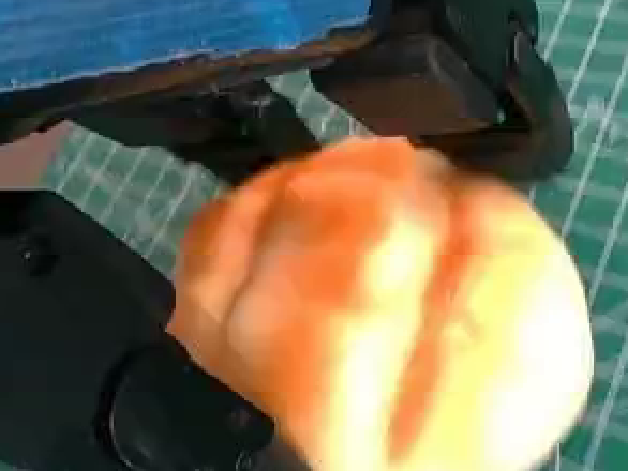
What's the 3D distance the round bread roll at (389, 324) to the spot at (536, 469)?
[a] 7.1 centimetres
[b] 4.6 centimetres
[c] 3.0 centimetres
b
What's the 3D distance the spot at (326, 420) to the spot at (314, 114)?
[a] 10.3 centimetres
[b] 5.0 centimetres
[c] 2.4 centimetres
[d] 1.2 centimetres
a
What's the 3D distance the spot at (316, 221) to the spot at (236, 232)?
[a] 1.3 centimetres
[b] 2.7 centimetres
a
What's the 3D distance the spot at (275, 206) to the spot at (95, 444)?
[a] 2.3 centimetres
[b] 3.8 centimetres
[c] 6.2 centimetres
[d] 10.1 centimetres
c
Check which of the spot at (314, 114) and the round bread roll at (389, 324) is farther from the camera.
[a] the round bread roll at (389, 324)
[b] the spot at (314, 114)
b
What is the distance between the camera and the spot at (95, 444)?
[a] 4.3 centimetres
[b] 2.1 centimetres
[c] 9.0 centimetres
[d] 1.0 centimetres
c
